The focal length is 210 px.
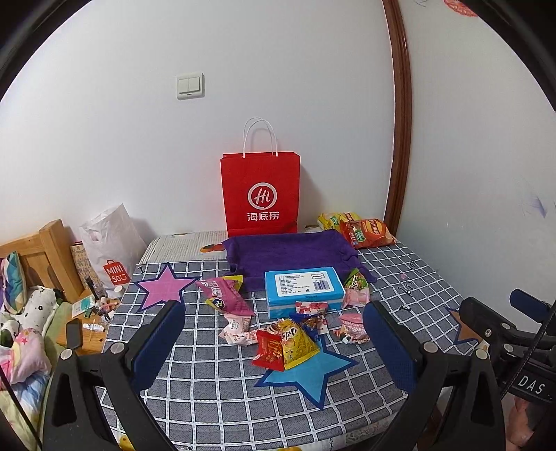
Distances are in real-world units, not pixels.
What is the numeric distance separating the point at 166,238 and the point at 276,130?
1.749ft

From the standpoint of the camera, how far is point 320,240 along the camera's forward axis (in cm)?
65.9

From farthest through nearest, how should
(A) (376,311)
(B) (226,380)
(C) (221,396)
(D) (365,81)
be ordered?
1. (D) (365,81)
2. (B) (226,380)
3. (C) (221,396)
4. (A) (376,311)

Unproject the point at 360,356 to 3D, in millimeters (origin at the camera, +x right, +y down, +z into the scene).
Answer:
(155, 209, 319)

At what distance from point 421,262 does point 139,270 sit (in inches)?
34.07

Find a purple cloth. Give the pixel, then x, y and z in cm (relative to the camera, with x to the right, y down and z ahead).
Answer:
(289,253), at (4.6, 3.7, 62.5)

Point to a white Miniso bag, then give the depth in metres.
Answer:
(112, 243), 0.534 metres

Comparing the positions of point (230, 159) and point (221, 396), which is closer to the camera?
point (221, 396)

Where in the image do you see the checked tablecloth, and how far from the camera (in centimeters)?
(215, 389), 26.7 centimeters

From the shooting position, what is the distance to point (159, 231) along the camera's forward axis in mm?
717

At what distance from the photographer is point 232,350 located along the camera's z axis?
0.342m

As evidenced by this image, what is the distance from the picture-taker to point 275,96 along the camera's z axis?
57.9cm

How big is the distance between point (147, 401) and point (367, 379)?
368 millimetres

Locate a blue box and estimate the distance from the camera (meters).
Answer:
(301, 289), 0.411 meters

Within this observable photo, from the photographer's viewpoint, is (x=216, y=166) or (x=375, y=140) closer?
(x=216, y=166)

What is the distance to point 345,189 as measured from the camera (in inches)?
31.13

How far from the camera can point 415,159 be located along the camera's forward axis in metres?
0.676

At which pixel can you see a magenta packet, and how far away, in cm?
[227,295], 39.8 cm

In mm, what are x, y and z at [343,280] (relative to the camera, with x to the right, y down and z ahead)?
(169, 97, 493)

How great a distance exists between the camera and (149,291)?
0.462 meters

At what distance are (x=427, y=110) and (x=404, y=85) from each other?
0.504ft

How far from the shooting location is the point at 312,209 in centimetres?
80.3

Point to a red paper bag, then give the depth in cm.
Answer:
(260, 194), 61.0 cm
